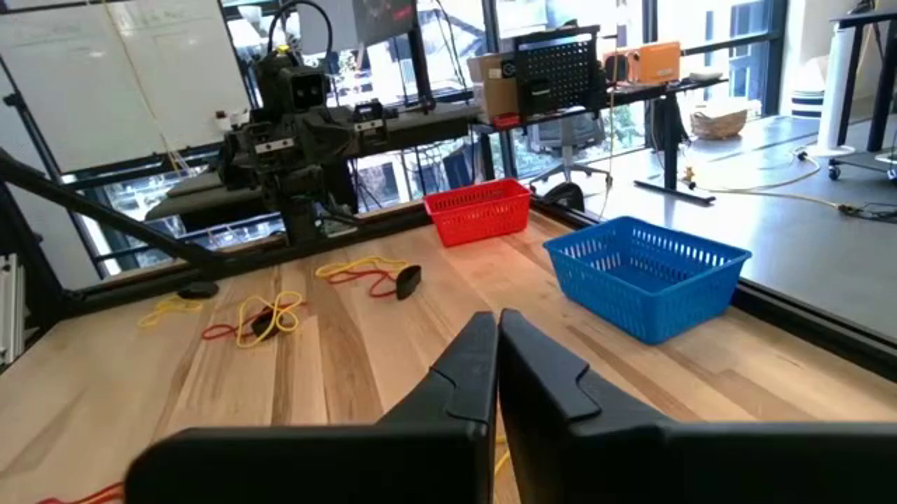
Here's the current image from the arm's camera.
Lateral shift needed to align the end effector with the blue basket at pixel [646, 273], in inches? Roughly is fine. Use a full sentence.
Measured sideways from the fingers, the position of the blue basket at pixel [646, 273] is 7 in right.
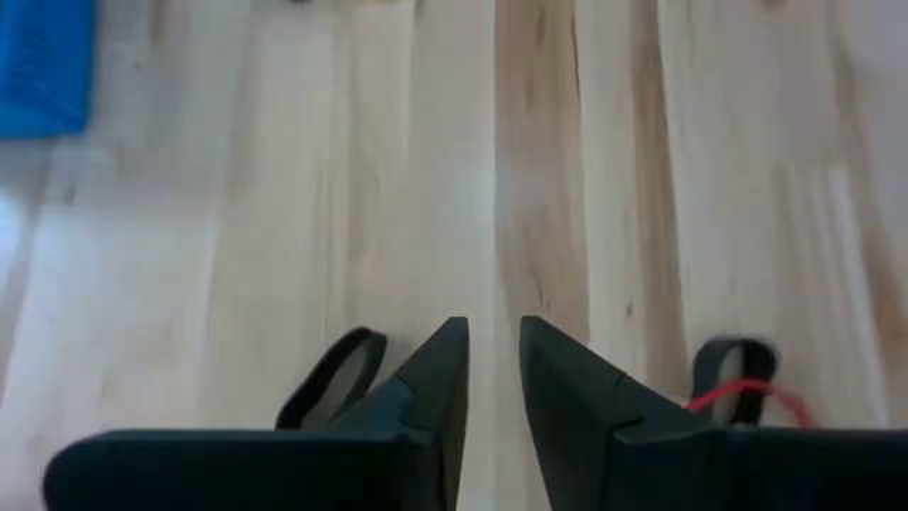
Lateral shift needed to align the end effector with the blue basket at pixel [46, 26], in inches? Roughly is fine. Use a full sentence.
Measured sideways from the fingers, the position of the blue basket at pixel [46, 26] is 8 in left.
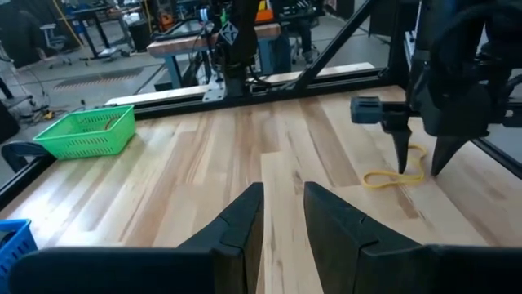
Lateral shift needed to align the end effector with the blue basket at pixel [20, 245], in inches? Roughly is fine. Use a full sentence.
Measured sideways from the fingers, the position of the blue basket at pixel [20, 245] is 11 in left.
